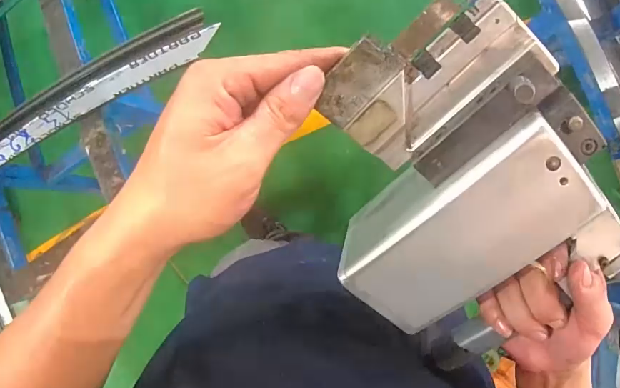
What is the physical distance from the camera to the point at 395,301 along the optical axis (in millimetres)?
260

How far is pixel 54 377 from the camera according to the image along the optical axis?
0.748ft

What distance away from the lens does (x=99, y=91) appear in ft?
2.01

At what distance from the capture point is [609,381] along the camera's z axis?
1.14 metres

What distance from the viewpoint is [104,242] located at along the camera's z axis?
215 millimetres

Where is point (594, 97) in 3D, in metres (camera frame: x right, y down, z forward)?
(0.477, -0.180, 0.621)

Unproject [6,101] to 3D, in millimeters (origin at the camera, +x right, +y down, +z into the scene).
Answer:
(-1015, -350, 1203)

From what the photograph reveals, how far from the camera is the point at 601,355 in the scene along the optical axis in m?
1.16

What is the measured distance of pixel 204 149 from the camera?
0.663ft

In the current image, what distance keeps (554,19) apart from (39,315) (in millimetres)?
829

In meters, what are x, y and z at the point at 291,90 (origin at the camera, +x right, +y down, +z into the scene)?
(-0.009, -0.052, 0.216)

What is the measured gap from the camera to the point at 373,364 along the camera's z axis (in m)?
0.28

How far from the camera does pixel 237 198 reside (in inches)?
8.29
